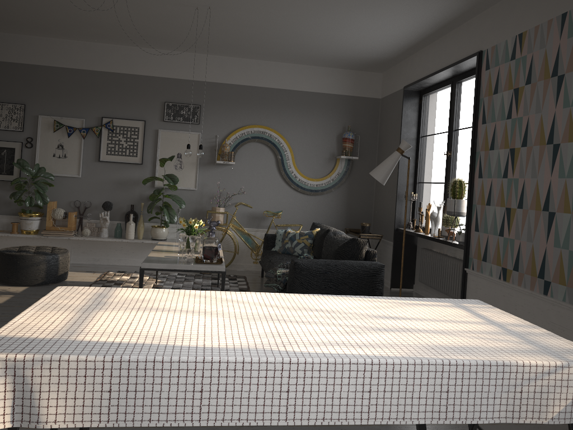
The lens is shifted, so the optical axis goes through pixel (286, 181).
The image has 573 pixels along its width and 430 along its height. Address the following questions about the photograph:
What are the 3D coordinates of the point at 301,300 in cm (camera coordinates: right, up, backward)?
(6, -50, -206)

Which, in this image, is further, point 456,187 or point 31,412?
point 456,187

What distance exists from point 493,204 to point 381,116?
10.7 feet

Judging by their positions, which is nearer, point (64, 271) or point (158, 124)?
point (64, 271)

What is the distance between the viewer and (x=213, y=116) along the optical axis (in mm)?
6974

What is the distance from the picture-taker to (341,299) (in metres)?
2.12

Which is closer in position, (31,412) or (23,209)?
(31,412)

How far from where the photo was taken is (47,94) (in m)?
6.64

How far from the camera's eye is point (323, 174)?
722 centimetres

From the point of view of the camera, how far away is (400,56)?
638cm

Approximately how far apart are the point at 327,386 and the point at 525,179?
310cm

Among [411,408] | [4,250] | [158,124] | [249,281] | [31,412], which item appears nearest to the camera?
[31,412]

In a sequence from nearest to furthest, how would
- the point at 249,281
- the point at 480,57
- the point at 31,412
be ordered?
the point at 31,412 → the point at 480,57 → the point at 249,281

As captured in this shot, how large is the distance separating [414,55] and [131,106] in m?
3.82

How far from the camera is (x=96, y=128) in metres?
6.69

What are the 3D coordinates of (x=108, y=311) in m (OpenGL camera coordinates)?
(-0.61, -0.45, -1.70)

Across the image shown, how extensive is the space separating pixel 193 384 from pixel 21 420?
435 mm

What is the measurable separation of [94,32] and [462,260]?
5153mm

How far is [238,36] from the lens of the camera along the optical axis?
235 inches

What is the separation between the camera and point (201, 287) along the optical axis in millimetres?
5660

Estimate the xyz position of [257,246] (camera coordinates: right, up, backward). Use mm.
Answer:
(-400, -892, -6746)

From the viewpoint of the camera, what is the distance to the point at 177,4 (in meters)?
5.02

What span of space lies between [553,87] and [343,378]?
3116mm
